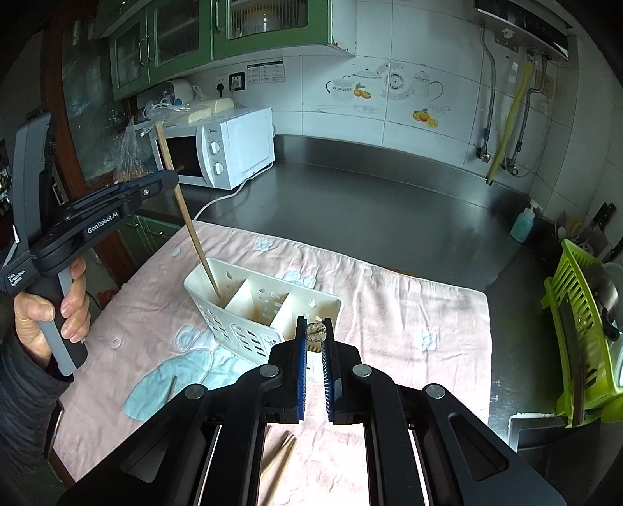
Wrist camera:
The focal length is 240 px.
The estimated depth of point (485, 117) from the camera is 556mm.
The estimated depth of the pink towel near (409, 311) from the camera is 413mm.
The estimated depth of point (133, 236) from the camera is 921mm.
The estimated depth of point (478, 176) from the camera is 703mm.
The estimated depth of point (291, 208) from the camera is 685mm.
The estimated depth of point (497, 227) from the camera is 668mm.
